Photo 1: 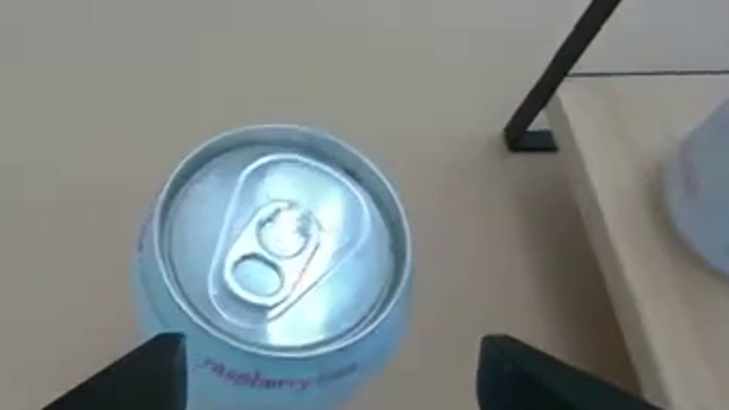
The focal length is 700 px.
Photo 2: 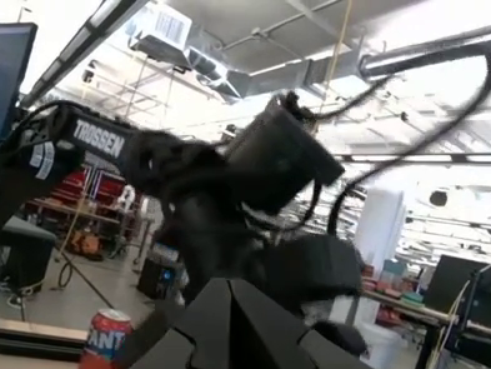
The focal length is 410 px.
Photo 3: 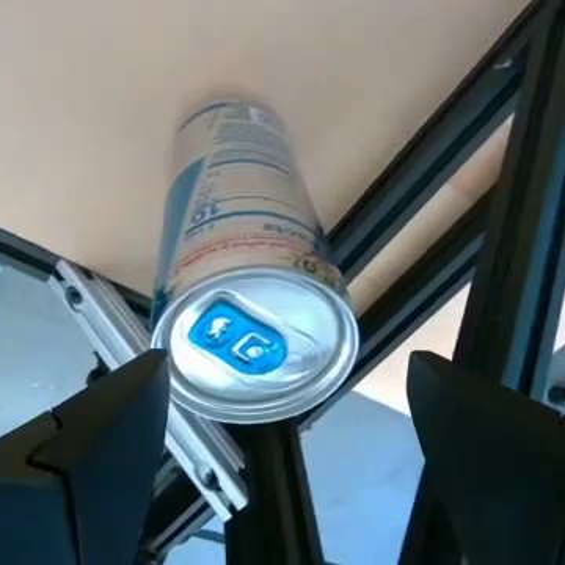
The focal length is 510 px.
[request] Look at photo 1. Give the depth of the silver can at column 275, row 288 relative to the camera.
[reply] 0.137 meters
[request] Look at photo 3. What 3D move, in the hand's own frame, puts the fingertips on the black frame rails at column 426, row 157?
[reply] 0.068 meters right, 0.030 meters up and 0.134 meters forward
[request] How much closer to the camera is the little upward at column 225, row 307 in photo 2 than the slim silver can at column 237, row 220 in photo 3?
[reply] 0.047 meters
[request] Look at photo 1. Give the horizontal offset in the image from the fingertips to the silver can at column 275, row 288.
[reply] 0.011 meters left
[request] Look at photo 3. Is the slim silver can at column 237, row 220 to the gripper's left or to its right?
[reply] left
